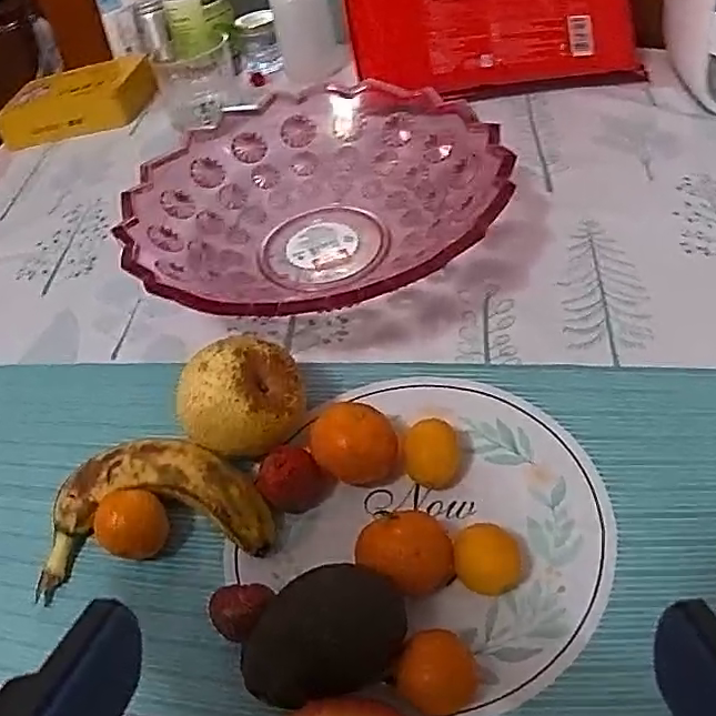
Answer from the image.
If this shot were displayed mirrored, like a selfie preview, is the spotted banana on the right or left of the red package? right
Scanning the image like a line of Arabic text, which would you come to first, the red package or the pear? the red package
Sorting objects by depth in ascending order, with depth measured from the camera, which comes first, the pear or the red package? the pear
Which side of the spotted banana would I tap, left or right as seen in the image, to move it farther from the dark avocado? right
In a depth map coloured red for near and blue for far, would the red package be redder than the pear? no
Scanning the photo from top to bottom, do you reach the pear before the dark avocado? yes
